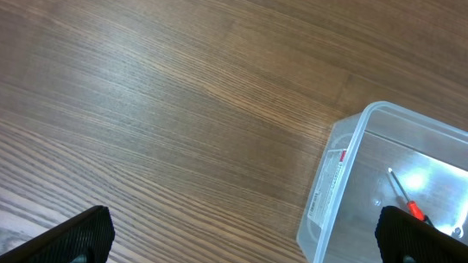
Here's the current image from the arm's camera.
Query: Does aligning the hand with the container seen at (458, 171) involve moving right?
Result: Yes.
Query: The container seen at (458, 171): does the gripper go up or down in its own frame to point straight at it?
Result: It's down in the gripper's frame.
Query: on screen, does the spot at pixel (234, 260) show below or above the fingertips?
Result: The spot at pixel (234, 260) appears below the fingertips in the image.
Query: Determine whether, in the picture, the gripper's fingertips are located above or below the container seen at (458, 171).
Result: The gripper's fingertips appear below the container seen at (458, 171) in the picture.
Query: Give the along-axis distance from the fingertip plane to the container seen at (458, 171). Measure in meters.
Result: Roughly 0.233 m ahead of the tips.
